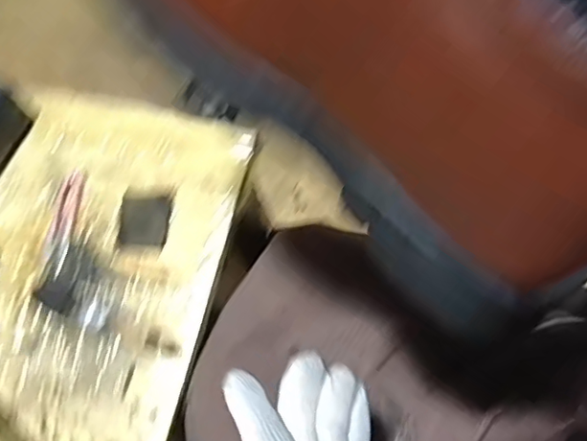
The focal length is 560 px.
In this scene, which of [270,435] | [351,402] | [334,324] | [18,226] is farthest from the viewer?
[18,226]

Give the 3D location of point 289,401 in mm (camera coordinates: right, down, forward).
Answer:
(-2, 106, 329)

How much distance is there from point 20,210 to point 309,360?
36.5cm

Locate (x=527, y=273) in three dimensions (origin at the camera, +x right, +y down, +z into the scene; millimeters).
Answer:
(83, 19, 197)

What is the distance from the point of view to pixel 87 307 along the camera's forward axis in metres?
0.497

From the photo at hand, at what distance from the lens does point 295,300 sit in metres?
0.508

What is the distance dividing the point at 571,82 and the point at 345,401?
0.784 feet

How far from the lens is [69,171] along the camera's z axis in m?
0.562

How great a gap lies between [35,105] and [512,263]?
0.550m

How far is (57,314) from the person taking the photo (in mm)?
509

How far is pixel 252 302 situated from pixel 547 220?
14.13 inches

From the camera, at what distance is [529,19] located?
0.491 ft

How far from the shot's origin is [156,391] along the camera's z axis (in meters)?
0.478

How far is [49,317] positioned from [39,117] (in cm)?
21.8

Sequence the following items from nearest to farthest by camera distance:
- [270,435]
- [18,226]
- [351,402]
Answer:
[270,435]
[351,402]
[18,226]

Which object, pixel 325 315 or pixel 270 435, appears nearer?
pixel 270 435

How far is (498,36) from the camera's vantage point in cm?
15.3

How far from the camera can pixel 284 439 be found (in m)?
0.303

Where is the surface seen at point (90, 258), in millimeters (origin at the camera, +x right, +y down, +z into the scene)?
(-192, 36, 531)

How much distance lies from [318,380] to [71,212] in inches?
13.03

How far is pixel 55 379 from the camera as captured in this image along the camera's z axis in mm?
493

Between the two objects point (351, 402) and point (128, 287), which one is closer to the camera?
point (351, 402)

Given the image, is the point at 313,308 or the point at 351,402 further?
the point at 313,308
